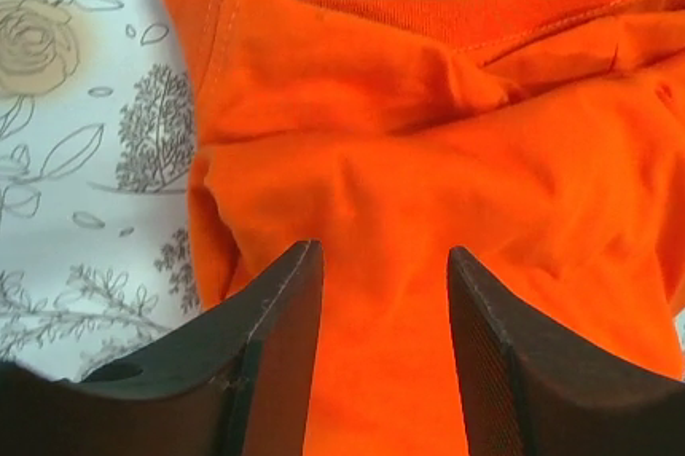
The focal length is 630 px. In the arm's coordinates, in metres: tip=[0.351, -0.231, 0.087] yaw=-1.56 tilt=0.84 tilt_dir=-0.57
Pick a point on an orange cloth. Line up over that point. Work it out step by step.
Orange cloth: pixel (537, 125)
Going straight down, the gripper lands at: (317, 224)
Gap right in the picture ≈ 0.076 m
Gap up in the picture ≈ 0.025 m
Picture right, in the arm's axes = (cos(yaw), sin(yaw)) = (cos(-1.56), sin(-1.56)) = (0.011, -1.000)
Picture up, in the arm's axes = (-sin(yaw), cos(yaw)) = (1.000, 0.011)
Move = gap right · picture right + gap up · picture up = 0.076 · (0.011, -1.000) + 0.025 · (1.000, 0.011) = (0.026, -0.076) m
Goal = tip + move = (0.351, -0.231) + (0.026, -0.076) = (0.377, -0.307) m
Length of the move = √(0.026² + (-0.076)²) = 0.080 m
Lined up before moving (within 0.02 m)? 0.080 ≥ 0.02, so no
